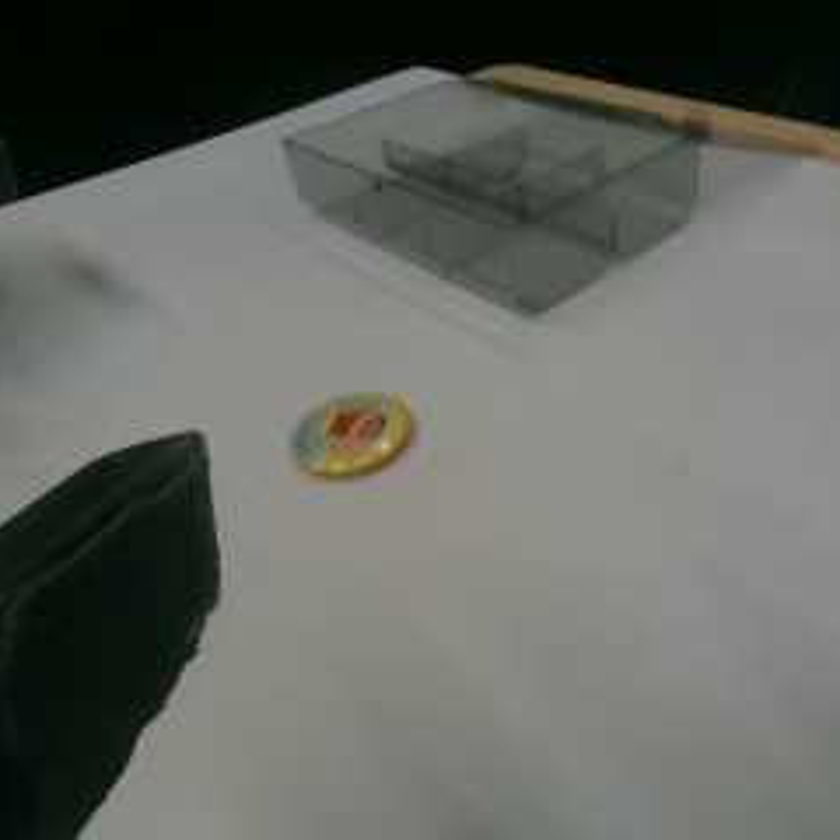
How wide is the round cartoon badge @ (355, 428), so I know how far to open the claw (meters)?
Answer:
0.043 meters
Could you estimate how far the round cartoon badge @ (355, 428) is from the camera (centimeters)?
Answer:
27.3 centimeters
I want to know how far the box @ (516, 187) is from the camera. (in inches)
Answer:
16.6 inches
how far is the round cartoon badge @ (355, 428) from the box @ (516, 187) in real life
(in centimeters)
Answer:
20.7 centimeters
